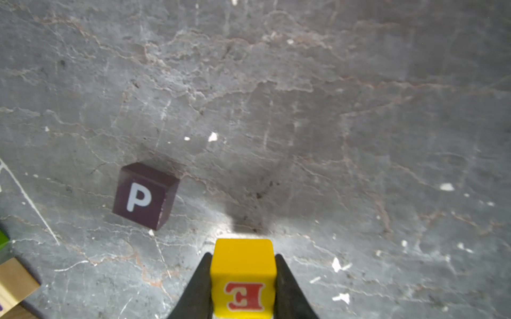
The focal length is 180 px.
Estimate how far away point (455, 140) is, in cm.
9.7
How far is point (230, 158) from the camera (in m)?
0.11
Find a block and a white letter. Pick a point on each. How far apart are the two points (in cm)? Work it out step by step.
Block: pixel (146, 187), depth ≈ 10.3 cm
White letter: pixel (134, 201), depth ≈ 10.5 cm
Difference across the image ≈ 1.1 cm
Depth difference = 10.5 - 10.3 = 0.2 cm
Total distance = sqrt(difference across the image^2 + depth difference^2) = sqrt(1.1^2 + 0.2^2) = 1.1 cm
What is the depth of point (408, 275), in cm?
11.4
